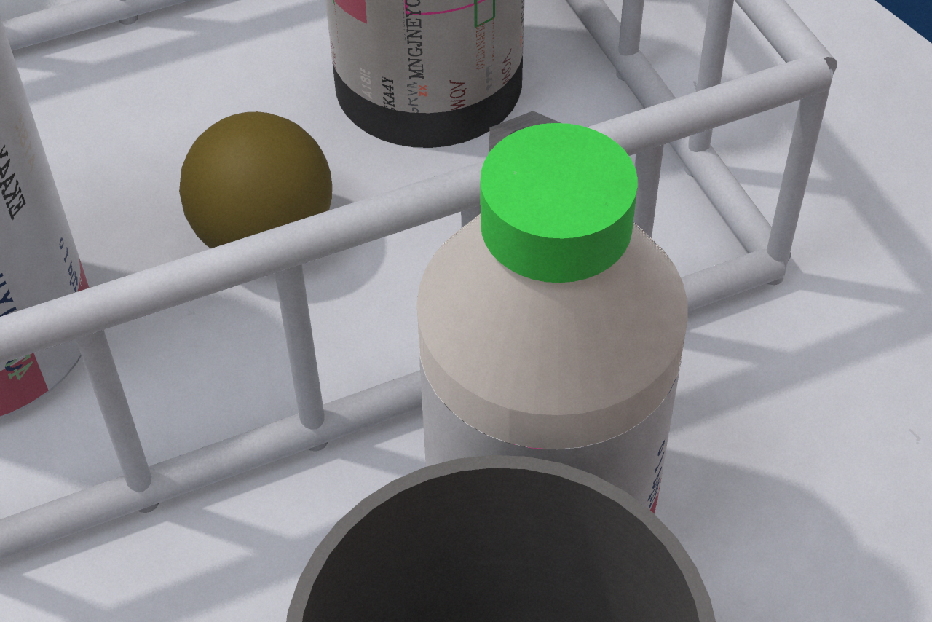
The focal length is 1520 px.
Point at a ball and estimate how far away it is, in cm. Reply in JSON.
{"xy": [252, 178], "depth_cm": 40.9}
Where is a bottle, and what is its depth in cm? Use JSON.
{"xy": [553, 317], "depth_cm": 29.6}
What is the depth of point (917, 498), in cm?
39.1
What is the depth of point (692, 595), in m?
0.285
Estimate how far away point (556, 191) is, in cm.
28.9
